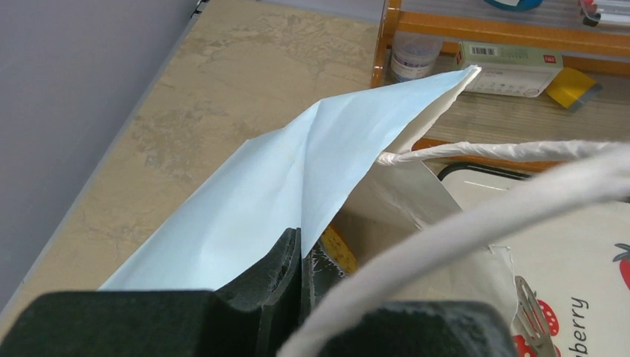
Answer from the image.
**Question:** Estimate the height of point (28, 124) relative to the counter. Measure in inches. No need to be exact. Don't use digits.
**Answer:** three inches

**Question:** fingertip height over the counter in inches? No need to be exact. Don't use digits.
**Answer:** eight inches

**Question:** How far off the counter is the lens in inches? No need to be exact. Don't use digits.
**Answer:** fourteen inches

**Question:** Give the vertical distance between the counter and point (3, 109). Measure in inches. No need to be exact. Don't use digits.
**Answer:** four inches

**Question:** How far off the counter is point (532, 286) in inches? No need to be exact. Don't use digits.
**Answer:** zero inches

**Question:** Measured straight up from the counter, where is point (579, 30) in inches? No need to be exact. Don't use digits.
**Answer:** six inches

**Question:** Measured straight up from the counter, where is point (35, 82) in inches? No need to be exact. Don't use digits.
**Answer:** four inches

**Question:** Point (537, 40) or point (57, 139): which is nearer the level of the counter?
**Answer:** point (57, 139)

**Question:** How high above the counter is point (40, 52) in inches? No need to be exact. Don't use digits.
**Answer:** four inches

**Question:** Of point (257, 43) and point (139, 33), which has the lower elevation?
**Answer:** point (257, 43)

